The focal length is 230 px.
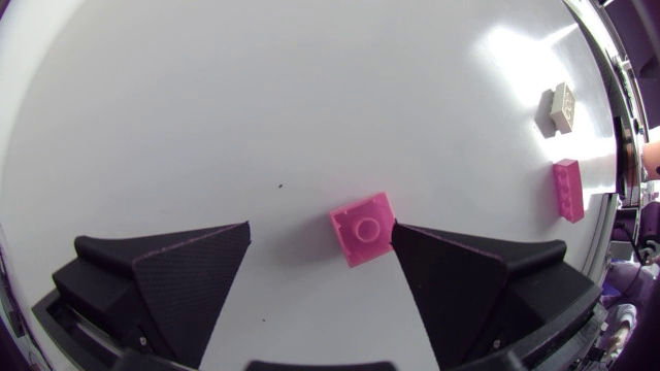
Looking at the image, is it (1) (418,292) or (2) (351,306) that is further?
(2) (351,306)

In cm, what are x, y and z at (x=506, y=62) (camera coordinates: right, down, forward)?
(18.8, -10.5, 16.0)

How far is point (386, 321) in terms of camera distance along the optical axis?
0.13 meters

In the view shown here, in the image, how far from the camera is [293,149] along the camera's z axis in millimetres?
141

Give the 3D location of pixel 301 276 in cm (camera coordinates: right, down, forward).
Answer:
(-1.1, 6.7, 13.3)

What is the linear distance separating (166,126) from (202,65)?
5.1 centimetres

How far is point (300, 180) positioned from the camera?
0.456ft

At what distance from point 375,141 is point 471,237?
91mm

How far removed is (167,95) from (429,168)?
19.2 centimetres

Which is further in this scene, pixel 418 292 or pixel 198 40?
pixel 198 40

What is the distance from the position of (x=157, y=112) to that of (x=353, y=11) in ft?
0.55

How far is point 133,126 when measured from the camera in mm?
136

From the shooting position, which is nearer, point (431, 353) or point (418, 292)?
point (418, 292)

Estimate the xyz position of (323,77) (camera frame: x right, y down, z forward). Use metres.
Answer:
(0.003, -0.059, 0.146)

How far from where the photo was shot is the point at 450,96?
15.0cm

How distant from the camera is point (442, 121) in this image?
0.485ft

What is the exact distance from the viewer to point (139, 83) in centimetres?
14.0

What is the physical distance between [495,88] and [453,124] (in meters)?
0.07

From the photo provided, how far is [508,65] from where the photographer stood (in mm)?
160

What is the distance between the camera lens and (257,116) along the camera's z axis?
14.2 centimetres

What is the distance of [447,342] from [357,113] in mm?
132

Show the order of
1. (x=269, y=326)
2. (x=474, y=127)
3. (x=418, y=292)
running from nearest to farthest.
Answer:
(x=418, y=292) < (x=269, y=326) < (x=474, y=127)

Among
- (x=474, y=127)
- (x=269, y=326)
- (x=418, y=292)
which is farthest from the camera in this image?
(x=474, y=127)
